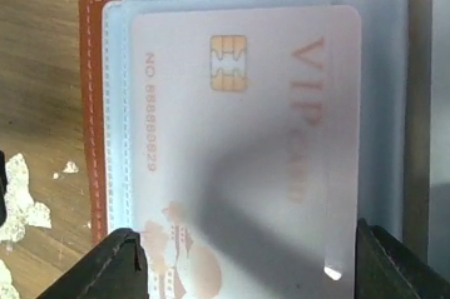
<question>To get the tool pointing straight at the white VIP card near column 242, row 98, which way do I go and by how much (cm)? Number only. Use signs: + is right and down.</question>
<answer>-0.1, -2.6</answer>
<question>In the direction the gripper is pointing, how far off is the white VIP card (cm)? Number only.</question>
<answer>1.6</answer>
